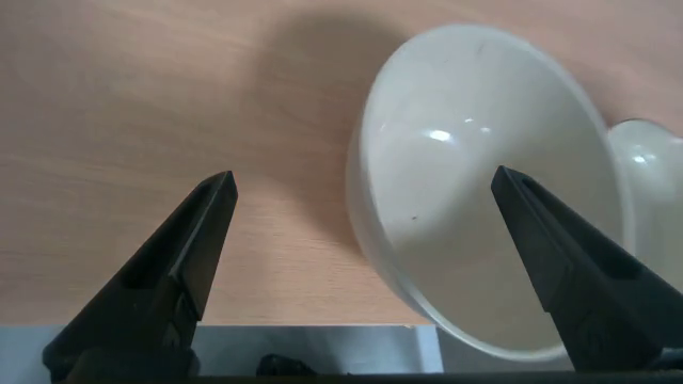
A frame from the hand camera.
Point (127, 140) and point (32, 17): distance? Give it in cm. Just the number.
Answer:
5.7
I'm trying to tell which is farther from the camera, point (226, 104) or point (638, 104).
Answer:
point (638, 104)
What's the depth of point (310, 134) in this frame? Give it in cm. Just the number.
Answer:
16.1
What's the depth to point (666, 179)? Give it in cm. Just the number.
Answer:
26.2
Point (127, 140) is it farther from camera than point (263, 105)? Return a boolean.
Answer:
False
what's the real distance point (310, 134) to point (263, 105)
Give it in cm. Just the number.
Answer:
2.5
